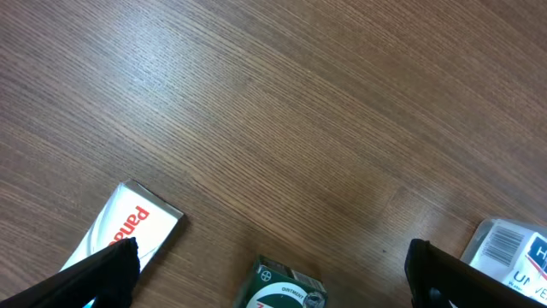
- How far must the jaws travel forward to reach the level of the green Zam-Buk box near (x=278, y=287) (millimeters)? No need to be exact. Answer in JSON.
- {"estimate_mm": 75}
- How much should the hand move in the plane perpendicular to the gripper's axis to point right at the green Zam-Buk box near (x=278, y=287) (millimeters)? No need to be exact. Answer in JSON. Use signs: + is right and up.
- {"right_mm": 4, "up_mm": -112}
